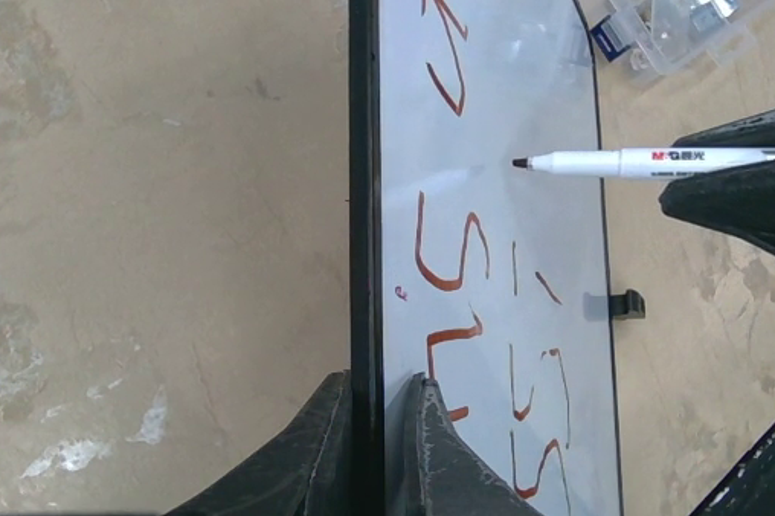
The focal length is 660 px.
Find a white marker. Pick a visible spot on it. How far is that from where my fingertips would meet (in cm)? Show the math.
Where the fingertips would meet: at (382, 391), depth ≈ 14.8 cm
White marker: at (633, 162), depth ≈ 20.0 cm
Ahead = object depth - fingertip depth = 20.0 - 14.8 = 5.2 cm
Right of the fingertips ≈ 7.4 cm
Down from the fingertips ≈ -6.1 cm
Straight-line distance = √(ahead² + right² + down²) = √(5.2² + 7.4² + (-6.1)²) = 10.9 cm
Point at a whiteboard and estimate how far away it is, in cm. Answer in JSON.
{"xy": [495, 292], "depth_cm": 19.8}
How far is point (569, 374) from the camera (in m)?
0.281
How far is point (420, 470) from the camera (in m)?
0.090
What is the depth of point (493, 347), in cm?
19.2
